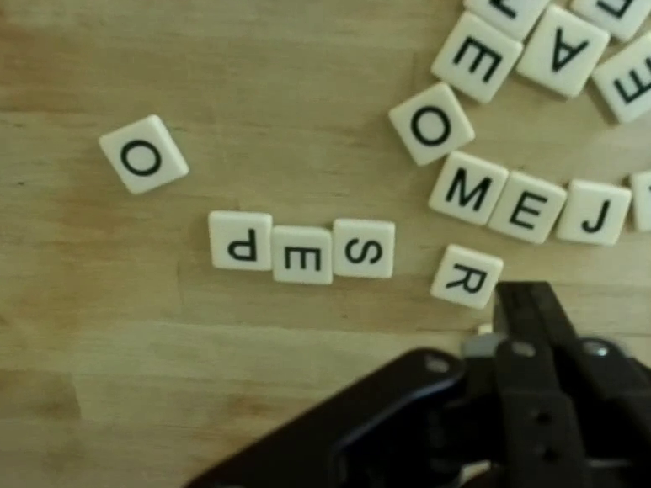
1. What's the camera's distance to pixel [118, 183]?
195 mm
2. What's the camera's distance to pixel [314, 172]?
186 mm
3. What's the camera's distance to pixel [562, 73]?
160 mm
